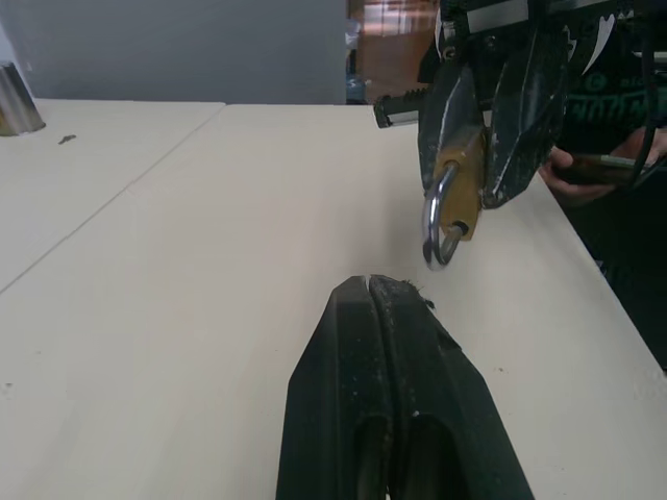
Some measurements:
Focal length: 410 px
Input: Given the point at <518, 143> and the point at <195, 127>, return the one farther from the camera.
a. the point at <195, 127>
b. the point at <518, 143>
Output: a. the point at <195, 127>
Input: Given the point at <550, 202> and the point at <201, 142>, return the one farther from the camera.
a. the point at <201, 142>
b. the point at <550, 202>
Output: a. the point at <201, 142>
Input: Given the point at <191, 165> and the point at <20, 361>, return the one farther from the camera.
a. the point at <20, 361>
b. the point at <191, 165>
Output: b. the point at <191, 165>
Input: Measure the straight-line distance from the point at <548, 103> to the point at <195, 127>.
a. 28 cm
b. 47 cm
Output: b. 47 cm
